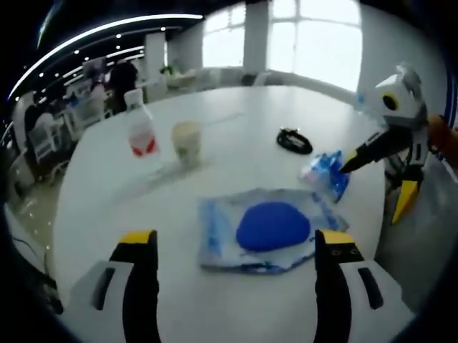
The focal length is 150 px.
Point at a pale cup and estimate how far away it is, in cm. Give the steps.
Location: (186, 141)
Edge pixels: (173, 142), (200, 142)
Span in pixels = 200 - 173 = 27 px
Actual span ≈ 5.2 cm
Depth = focal length · actual span / span in pixels = 150 · 5.2 / 27 = 28.9 cm
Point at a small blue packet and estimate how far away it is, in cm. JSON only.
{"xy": [325, 176], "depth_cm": 24.4}
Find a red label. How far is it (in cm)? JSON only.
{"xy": [141, 133], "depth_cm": 21.2}
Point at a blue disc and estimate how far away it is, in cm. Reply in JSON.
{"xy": [268, 228], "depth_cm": 19.5}
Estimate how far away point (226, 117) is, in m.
0.555
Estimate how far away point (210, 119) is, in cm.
53.4
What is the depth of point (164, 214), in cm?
21.6
